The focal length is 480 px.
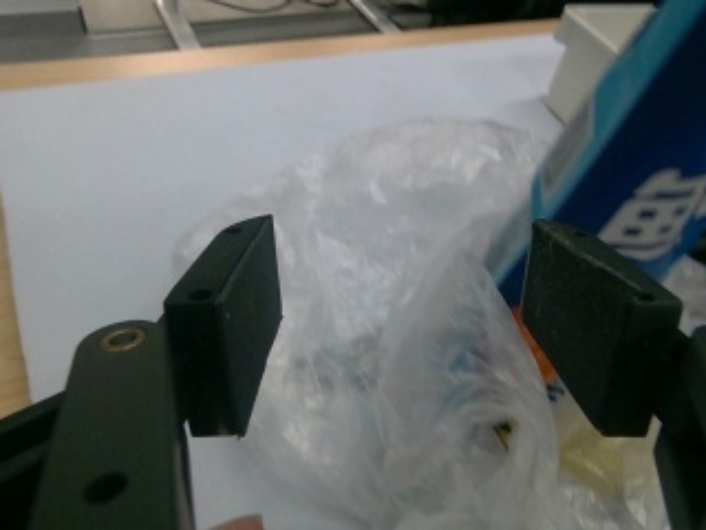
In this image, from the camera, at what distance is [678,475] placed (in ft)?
0.22

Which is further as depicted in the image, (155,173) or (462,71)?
(462,71)

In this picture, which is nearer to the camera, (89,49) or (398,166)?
(398,166)

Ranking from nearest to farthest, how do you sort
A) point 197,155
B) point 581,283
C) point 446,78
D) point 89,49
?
point 581,283 → point 197,155 → point 446,78 → point 89,49

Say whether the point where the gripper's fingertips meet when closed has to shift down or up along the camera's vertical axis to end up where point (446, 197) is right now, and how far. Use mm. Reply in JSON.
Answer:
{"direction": "up", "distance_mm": 48}

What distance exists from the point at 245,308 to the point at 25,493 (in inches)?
1.61

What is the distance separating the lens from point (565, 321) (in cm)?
9.3

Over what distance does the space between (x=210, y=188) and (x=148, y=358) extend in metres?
0.26

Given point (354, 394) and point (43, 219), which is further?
point (43, 219)

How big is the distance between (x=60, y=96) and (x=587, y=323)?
0.38 meters

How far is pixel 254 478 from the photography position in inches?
8.29

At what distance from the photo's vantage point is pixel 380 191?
300 mm

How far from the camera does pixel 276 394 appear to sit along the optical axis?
225 millimetres

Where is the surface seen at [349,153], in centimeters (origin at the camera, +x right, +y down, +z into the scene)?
(-0.2, -7.5, 32.0)

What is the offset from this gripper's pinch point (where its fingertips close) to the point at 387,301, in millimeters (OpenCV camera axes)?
(5, 14, 152)

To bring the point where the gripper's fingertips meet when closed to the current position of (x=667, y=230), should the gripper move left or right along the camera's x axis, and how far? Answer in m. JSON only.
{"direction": "right", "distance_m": 0.085}

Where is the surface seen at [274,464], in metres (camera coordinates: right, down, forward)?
(-0.035, 0.089, 0.213)

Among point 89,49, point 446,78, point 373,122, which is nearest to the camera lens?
point 373,122

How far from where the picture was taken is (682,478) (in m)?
0.07

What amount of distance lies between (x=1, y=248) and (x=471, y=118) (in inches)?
14.09

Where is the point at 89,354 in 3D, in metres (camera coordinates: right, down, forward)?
(-0.038, 0.013, 0.071)

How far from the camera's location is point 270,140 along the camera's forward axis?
13.85 inches

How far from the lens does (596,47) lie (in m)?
0.37

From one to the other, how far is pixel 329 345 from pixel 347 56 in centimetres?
31.2

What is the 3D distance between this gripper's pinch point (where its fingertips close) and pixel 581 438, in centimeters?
15.1

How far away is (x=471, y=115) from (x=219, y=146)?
22.2cm

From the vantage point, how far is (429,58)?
473 millimetres
